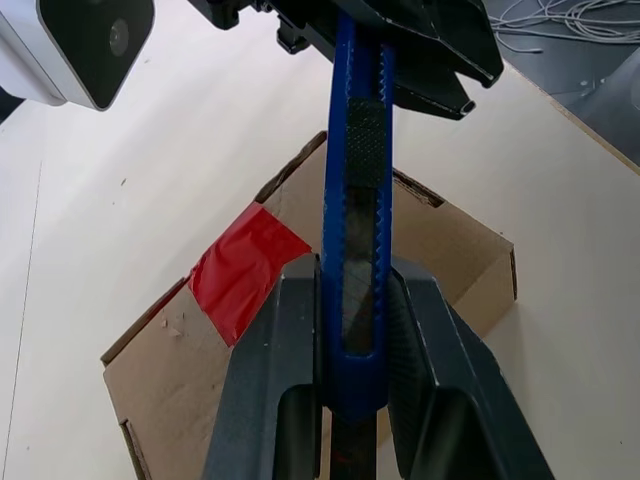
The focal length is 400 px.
more distant of the blue cutter @ (356,211) / the box @ (444,240): the box
the blue cutter @ (356,211) est. width: 1.5 cm
